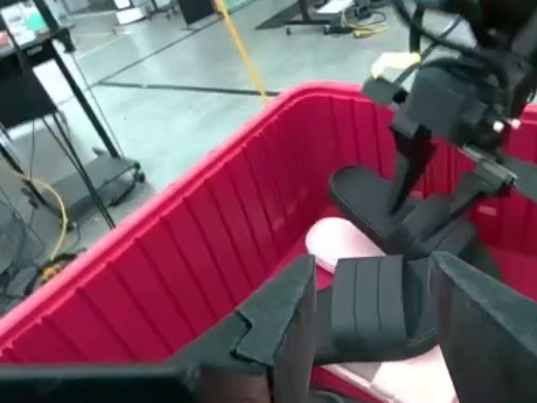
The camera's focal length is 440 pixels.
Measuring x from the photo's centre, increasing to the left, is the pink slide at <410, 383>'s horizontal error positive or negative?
Negative
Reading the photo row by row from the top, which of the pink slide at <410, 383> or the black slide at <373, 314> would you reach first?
The black slide
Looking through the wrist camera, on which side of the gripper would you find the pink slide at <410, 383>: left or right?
Right
